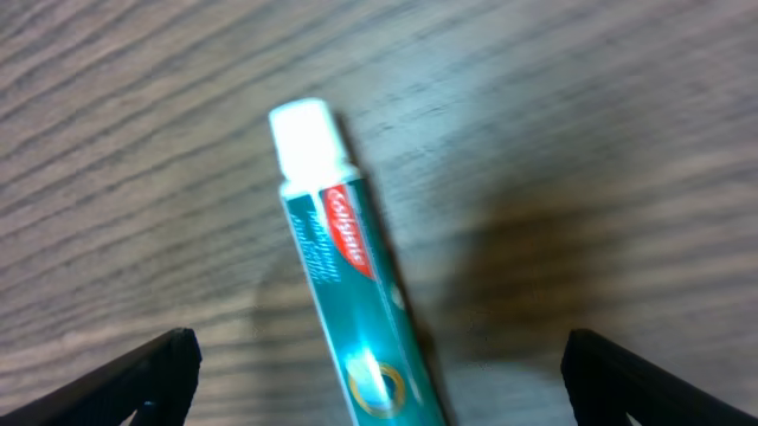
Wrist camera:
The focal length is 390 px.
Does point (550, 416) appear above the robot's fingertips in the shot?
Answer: no
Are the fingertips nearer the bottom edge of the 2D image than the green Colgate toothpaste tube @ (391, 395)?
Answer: no
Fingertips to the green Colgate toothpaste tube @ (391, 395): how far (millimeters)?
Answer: 13
